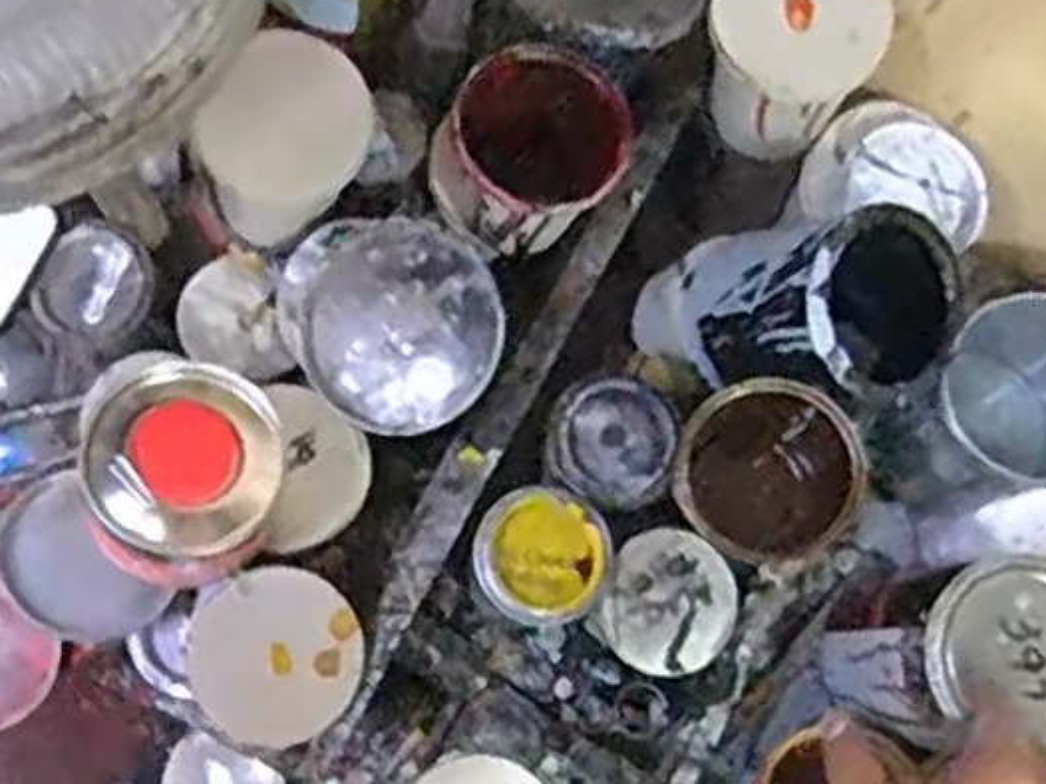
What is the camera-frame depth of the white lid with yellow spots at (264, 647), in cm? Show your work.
Opposite edges: (274, 565), (274, 752)
True size parallel to the image plane ≈ 9.9 cm
Size in pixels = 752 − 565 = 187 px
Focal length ≈ 1240 px
Distance = focal length × true size / size in pixels = 1240 × 9.9 / 187 = 65.6 cm
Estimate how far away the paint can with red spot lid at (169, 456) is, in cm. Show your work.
Opposite edges: (176, 354), (176, 589)
True size parallel to the image plane ≈ 11.8 cm
Size in pixels = 589 − 354 = 235 px
Distance = focal length × true size / size in pixels = 1240 × 11.8 / 235 = 62.3 cm
